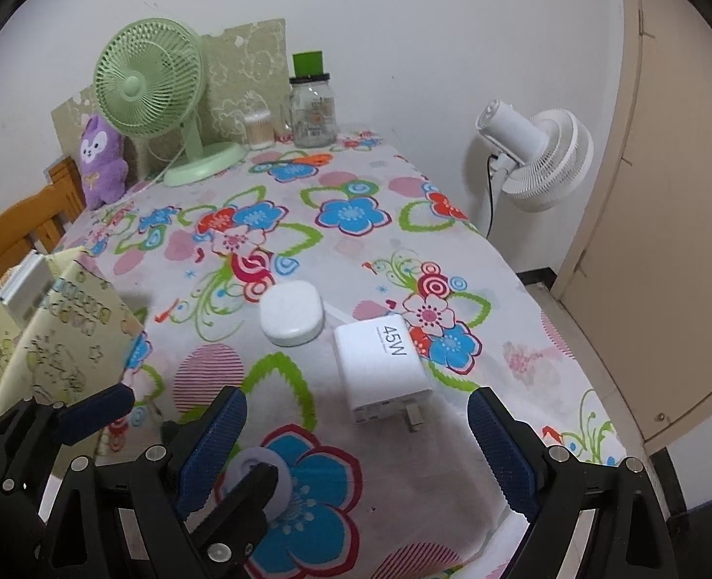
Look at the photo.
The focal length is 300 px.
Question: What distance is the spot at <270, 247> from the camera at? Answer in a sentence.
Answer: It's roughly 28.8 centimeters from the lens.

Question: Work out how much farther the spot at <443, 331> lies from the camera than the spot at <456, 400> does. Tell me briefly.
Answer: 4.1 centimeters more distance.

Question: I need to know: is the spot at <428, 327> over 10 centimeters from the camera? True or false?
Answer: True

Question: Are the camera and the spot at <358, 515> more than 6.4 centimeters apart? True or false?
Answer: True

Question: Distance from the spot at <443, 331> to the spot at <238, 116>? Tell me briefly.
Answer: Estimated: 61.5 centimeters.

